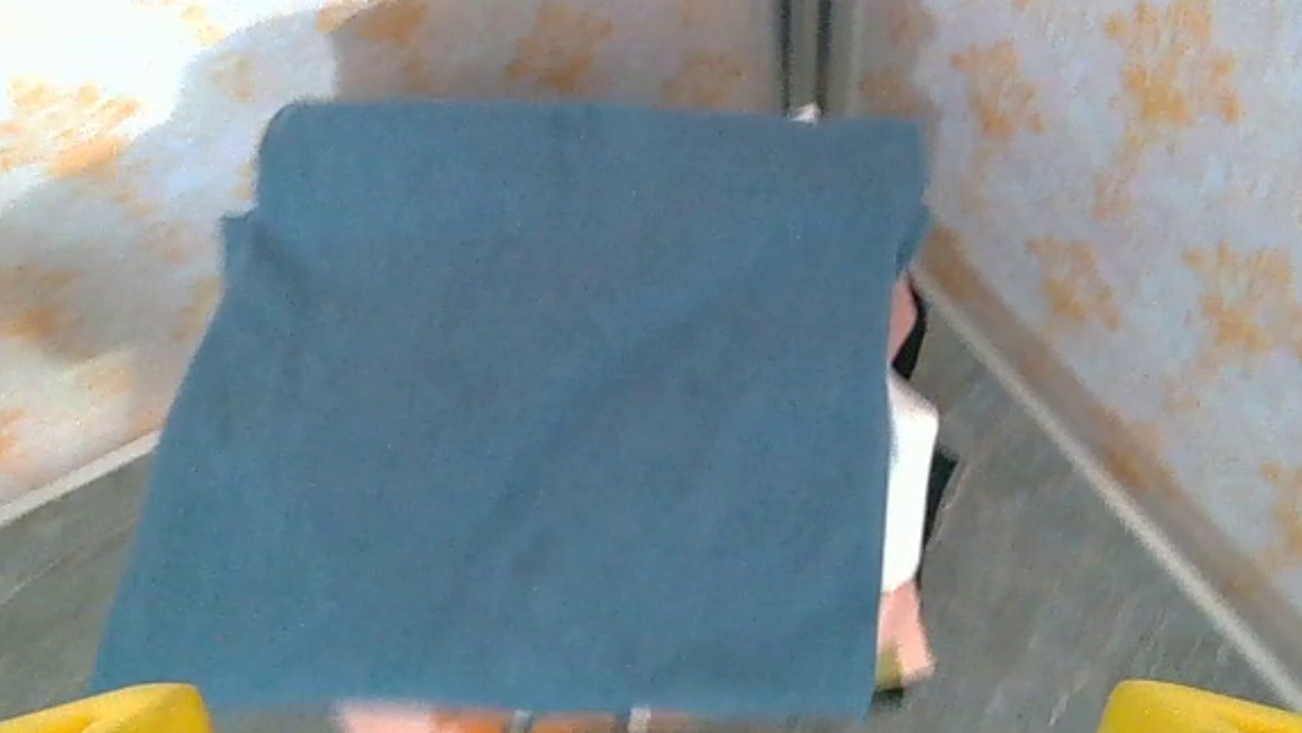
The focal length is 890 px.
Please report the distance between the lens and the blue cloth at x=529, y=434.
0.284 metres.
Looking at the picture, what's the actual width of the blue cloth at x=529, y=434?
0.234 metres.
